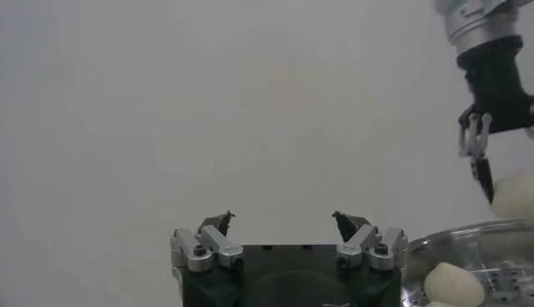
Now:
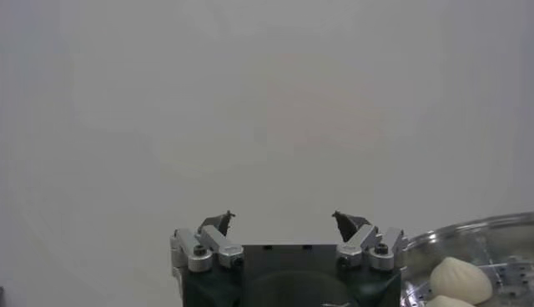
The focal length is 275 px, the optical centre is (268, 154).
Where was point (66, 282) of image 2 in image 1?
[59, 287]
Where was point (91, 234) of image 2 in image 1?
[86, 238]
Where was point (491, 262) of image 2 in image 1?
[483, 267]
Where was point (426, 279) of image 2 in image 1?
[420, 284]
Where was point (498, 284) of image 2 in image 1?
[490, 289]
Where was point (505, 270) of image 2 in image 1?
[497, 275]
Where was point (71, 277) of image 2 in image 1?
[65, 282]
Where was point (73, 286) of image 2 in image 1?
[66, 291]
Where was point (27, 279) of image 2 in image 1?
[20, 285]
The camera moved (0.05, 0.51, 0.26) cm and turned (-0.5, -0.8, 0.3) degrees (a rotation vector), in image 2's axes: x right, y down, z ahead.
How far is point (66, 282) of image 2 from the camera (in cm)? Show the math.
Same point in image 1: (59, 287)
Lens distortion: small
Without the rotation = (59, 287) rotated by (0.5, 0.8, -0.3) degrees = (67, 284)
Disparity in y = 284 - 282 = 2 px, too small to triangulate
Depth ~ 53.4 cm
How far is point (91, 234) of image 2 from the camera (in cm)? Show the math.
Same point in image 1: (86, 238)
Lens distortion: small
Without the rotation = (86, 238) rotated by (0.5, 0.8, -0.3) degrees = (92, 236)
Disparity in y = 236 - 234 = 2 px, too small to triangulate
Depth ~ 53.1 cm
